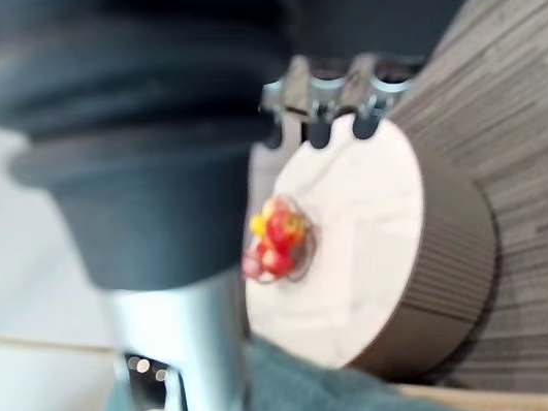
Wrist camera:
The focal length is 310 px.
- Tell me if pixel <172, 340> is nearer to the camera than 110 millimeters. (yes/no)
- yes
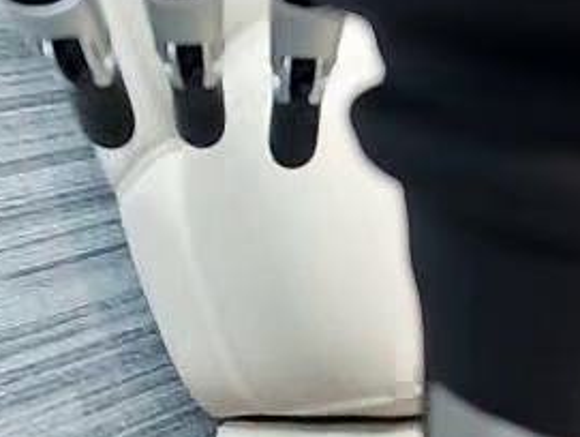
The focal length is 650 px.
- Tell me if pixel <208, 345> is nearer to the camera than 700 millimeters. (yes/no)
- yes
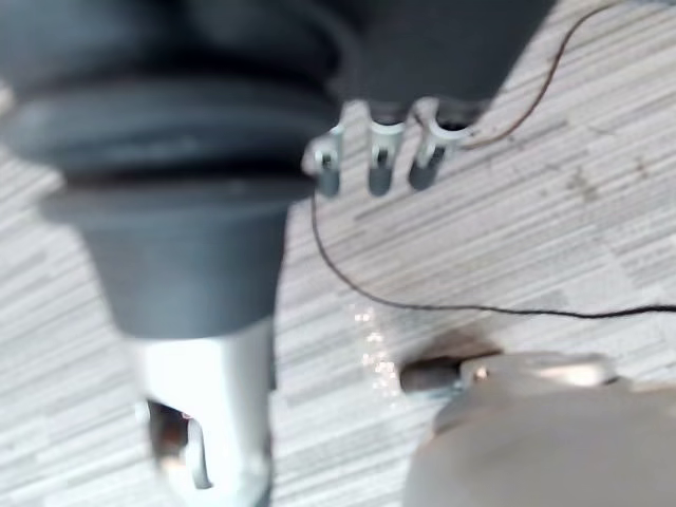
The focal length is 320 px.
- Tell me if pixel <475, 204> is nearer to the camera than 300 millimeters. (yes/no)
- no
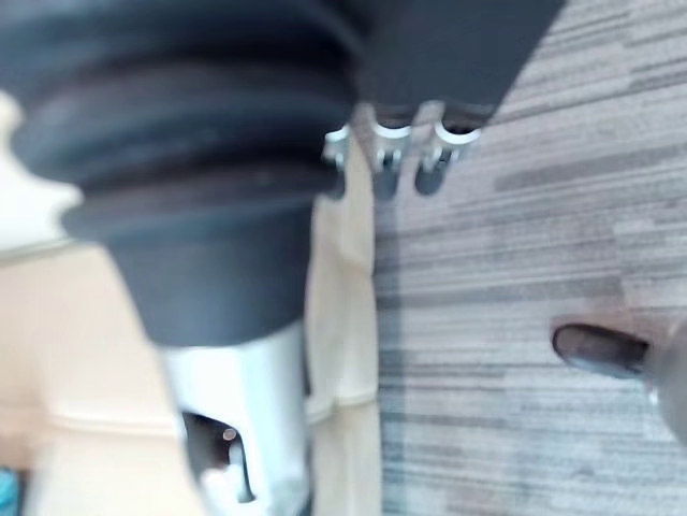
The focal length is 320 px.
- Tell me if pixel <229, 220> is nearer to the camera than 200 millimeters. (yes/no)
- yes
